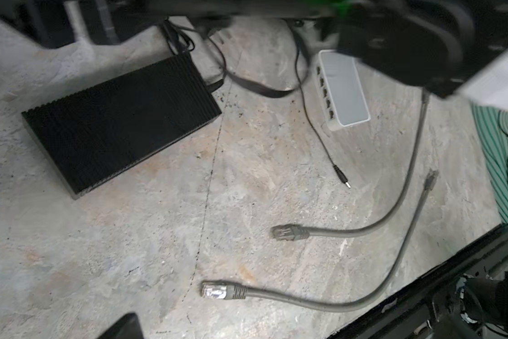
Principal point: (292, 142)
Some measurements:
**where's the plug relative to the fingertips? xyz in inches, axes x right, y up, z forward**
(2.9, 0.8, 12.6)

**Express the white switch's location in a fingertip-centered frame whose axes match the camera (x right, y up, z forward). Units: inches.**
(3.1, 5.2, 13.0)

